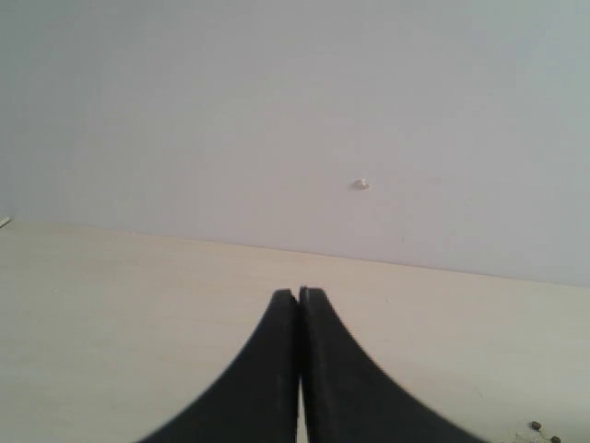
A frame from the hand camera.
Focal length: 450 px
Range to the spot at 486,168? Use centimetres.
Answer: It's 66 cm away.
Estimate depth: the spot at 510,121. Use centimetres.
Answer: It's roughly 63 cm from the lens.
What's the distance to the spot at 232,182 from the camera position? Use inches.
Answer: Depth: 27 in.
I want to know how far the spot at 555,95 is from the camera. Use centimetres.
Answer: Roughly 61 cm from the viewpoint.
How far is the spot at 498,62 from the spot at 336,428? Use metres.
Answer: My estimate is 0.64 m.
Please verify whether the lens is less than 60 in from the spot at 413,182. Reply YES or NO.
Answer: YES.
